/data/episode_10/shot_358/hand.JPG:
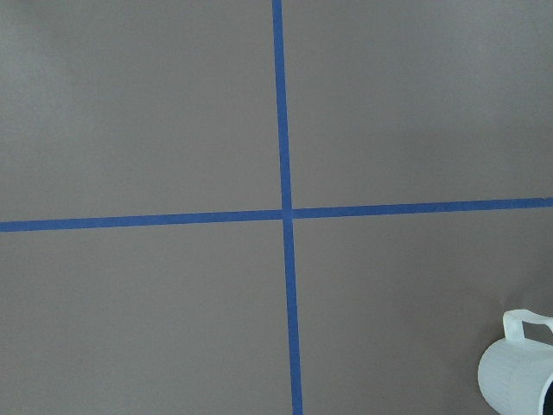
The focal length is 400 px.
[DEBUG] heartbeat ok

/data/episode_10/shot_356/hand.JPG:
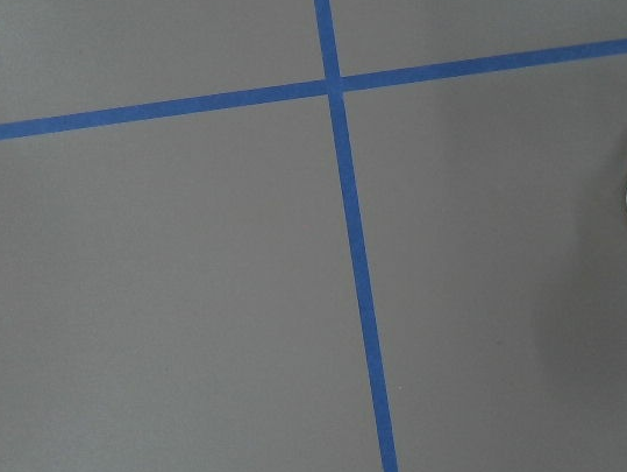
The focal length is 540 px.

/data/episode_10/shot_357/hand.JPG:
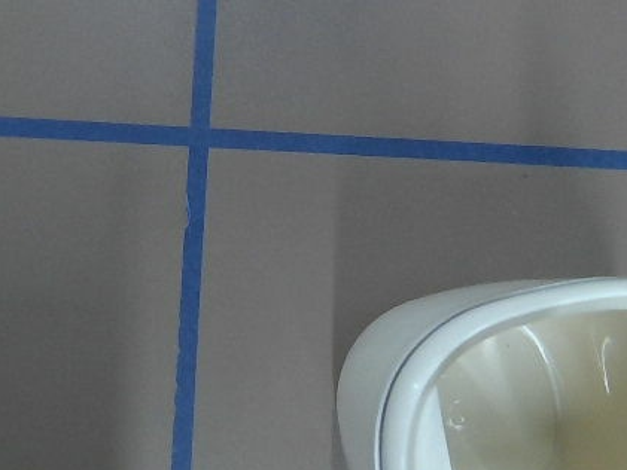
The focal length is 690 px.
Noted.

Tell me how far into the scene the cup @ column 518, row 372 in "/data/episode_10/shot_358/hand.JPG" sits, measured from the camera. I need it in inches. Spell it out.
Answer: Fourteen inches
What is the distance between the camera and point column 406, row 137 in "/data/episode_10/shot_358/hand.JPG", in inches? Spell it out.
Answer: Seventeen inches
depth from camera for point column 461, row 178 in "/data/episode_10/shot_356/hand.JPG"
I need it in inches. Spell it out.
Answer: Fourteen inches
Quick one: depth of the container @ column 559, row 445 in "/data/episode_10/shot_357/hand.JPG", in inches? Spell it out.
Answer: Fourteen inches
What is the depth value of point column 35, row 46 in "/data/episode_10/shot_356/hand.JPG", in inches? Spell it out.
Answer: Fourteen inches
